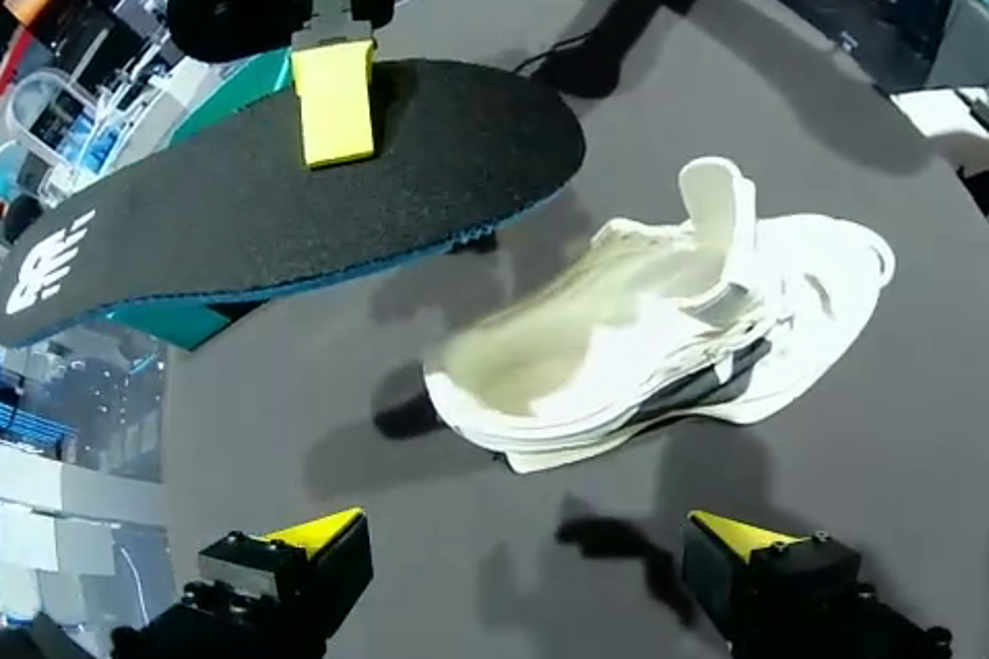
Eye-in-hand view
How wide is the white sneaker at (659, 302) where the fingers would close on it in millimeters? No need to be exact. Answer: 75 millimetres
Farther one, the white sneaker at (659, 302) or the insole at (219, 217)? Answer: the white sneaker
Please tell me the depth of the shoe at (835, 265) as seen from the camera. Measure in millimeters. No need to be exact. Answer: 213 millimetres
So how far is the insole at (219, 217) from the shoe at (835, 265) in millimeters? No need to be exact. Answer: 289 millimetres
